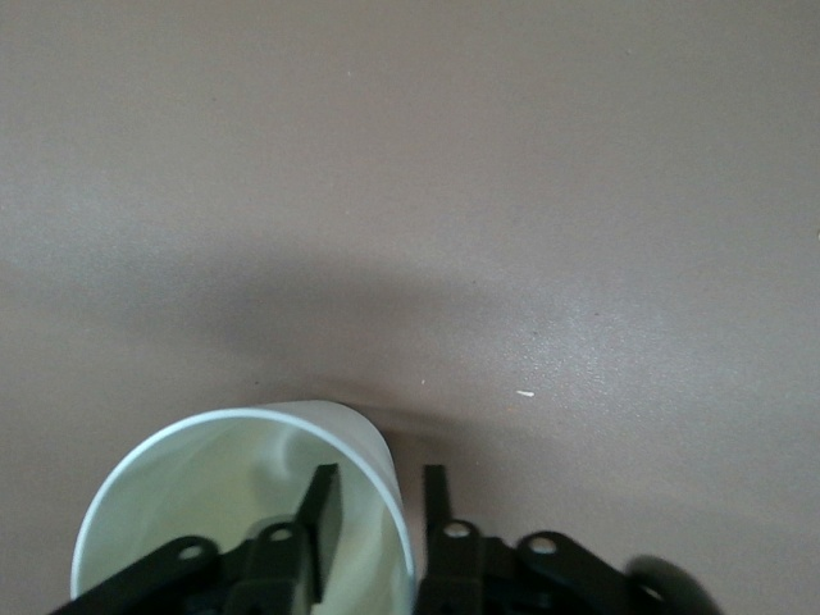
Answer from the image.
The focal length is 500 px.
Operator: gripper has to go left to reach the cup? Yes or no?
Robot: yes
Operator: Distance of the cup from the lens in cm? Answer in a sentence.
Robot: In camera coordinates, the cup has a depth of 16.5 cm.
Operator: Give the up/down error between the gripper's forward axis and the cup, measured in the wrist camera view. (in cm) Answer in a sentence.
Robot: Aligning the fingers with the cup, as seen in the wrist camera, takes a vertical move of 0.5 cm up.
